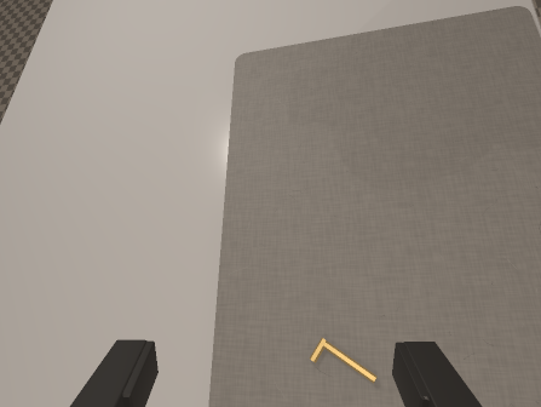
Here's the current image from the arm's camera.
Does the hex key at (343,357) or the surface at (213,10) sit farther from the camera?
the surface at (213,10)
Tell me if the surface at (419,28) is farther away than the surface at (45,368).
yep
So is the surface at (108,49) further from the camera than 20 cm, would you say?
yep
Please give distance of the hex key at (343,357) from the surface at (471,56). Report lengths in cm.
26.1 cm
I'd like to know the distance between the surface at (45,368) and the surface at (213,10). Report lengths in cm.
38.5 cm
